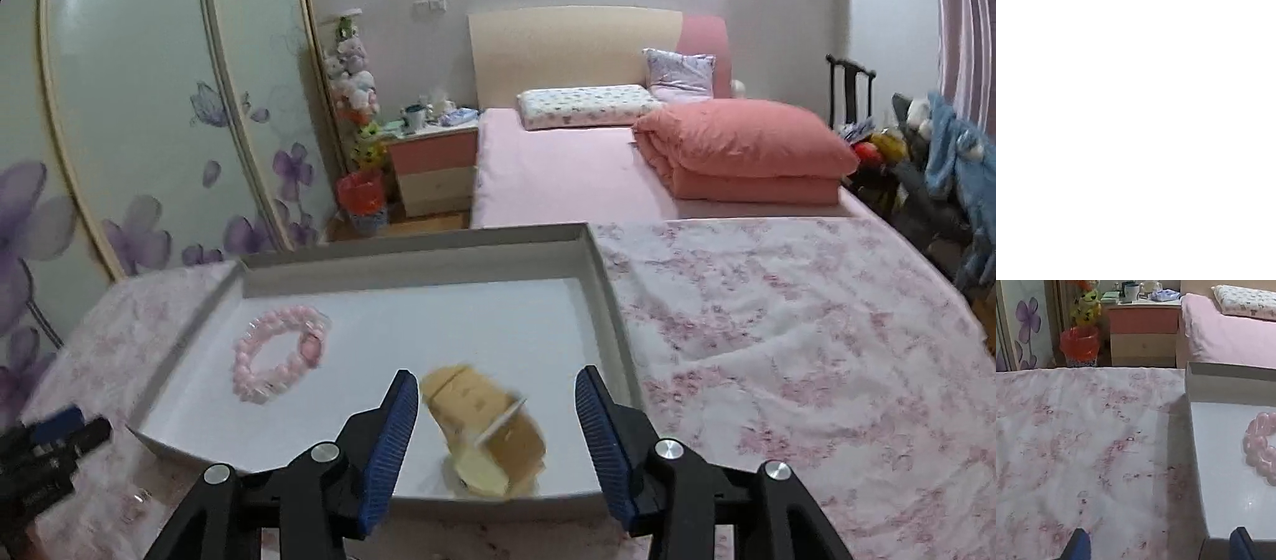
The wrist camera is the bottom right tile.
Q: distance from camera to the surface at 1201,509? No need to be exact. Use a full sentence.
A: The surface at 1201,509 lies at roughly 6 inches from the camera.
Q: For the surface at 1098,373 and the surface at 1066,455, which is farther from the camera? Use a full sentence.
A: For the surface at 1098,373 versus the surface at 1066,455, the deeper object is the surface at 1098,373.
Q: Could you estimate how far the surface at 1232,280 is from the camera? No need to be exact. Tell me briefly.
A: The surface at 1232,280 sits 73 inches from the camera.
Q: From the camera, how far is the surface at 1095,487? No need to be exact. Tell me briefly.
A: The surface at 1095,487 sits 8 inches from the camera.
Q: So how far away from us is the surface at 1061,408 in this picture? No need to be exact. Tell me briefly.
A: The surface at 1061,408 sits 12 inches from the camera.
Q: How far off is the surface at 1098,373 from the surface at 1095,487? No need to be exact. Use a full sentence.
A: The surface at 1098,373 lies at a distance from the surface at 1095,487 of about 7 inches.
